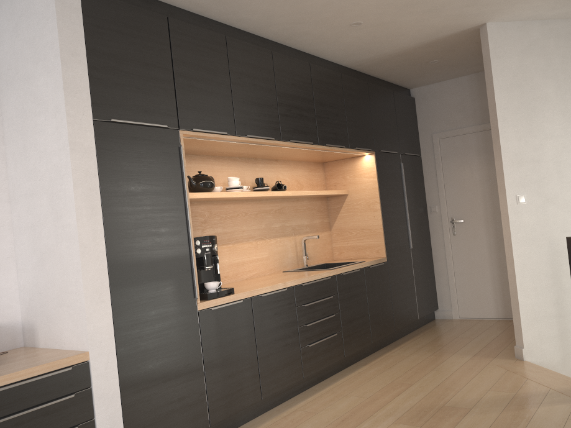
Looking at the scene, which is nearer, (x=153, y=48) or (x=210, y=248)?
(x=153, y=48)

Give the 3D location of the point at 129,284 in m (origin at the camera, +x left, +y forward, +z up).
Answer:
(0.82, 2.90, -0.37)

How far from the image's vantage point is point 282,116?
4205 mm

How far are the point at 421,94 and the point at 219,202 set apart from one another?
3172mm

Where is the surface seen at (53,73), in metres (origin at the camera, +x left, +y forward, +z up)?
(1.16, 2.75, 0.70)

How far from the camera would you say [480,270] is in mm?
6084

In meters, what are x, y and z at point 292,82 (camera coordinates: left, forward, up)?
(-0.06, 4.37, 1.04)

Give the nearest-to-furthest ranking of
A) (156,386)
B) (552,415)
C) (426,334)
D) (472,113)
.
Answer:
(156,386), (552,415), (426,334), (472,113)

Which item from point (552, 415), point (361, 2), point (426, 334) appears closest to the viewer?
point (552, 415)

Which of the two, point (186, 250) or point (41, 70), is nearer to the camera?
point (41, 70)

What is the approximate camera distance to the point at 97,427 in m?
2.66

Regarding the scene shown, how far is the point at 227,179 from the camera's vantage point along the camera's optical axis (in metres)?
4.51

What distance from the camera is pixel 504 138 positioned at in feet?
14.4

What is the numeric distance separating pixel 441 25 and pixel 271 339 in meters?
2.76

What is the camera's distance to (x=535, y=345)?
14.3 feet

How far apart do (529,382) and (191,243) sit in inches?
99.0

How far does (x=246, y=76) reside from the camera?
389 cm

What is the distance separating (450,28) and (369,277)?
2.25 meters

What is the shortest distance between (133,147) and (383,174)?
3115 mm

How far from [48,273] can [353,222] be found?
3.35 m

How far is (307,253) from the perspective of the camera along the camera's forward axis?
5.20m

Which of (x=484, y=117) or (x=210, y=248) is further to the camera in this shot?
(x=484, y=117)

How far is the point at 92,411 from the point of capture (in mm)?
2658
